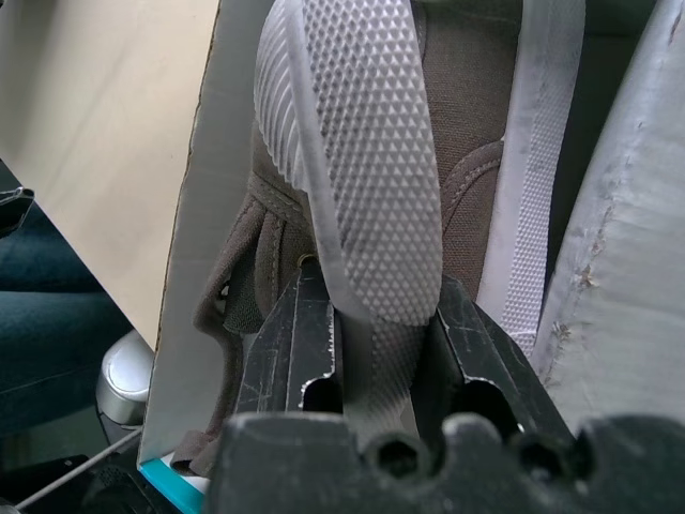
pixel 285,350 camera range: 6 centimetres
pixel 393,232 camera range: 6 centimetres
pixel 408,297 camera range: 7 centimetres
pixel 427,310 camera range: 7 centimetres
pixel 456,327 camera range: 7 centimetres
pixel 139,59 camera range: 28 centimetres
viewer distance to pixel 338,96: 6 centimetres
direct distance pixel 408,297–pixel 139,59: 29 centimetres
